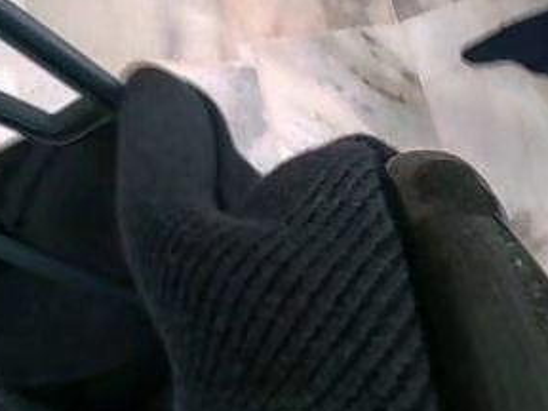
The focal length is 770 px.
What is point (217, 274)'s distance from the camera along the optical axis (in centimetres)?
6.2

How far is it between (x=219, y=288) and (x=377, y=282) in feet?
0.04

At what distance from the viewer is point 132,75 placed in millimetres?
135

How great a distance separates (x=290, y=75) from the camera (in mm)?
1181

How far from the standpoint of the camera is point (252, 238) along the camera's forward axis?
0.209 ft

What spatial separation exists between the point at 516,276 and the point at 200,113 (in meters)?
0.06

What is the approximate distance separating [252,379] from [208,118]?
59mm

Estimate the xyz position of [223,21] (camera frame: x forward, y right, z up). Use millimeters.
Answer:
(1160, -75, 275)

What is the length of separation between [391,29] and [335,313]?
1.30 metres

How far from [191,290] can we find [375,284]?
0.01 meters

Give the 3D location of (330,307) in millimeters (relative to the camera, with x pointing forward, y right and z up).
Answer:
(59, 4, -8)

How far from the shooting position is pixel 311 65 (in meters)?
1.21

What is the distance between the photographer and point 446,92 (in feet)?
4.32

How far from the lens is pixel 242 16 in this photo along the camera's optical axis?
1181 mm

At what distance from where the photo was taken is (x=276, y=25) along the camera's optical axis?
120.3cm

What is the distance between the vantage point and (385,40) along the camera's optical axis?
1.30m

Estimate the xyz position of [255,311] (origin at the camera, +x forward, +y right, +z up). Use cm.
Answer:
(6.0, -0.1, -0.8)
